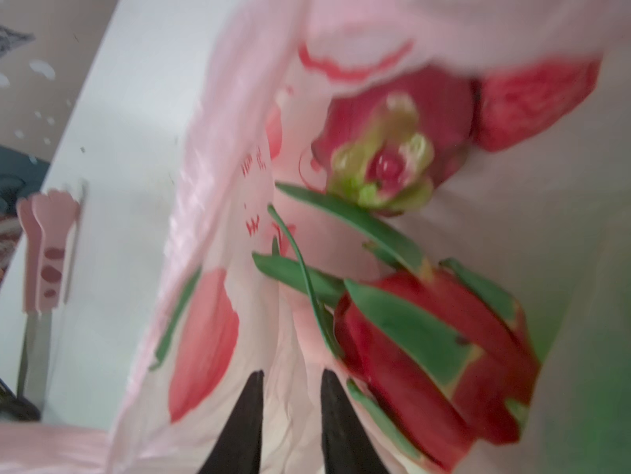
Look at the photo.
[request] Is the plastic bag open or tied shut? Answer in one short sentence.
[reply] The plastic bag is open.
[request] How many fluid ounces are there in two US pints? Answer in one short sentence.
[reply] There are 32 fluid ounces in two US pints.
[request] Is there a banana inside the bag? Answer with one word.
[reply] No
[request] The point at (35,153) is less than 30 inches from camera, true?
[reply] yes
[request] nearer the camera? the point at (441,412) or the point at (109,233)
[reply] the point at (441,412)
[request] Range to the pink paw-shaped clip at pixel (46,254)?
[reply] 10.5 inches
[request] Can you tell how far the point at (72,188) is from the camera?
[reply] 12.1 inches
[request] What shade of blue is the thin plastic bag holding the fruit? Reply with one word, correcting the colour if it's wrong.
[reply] Pink
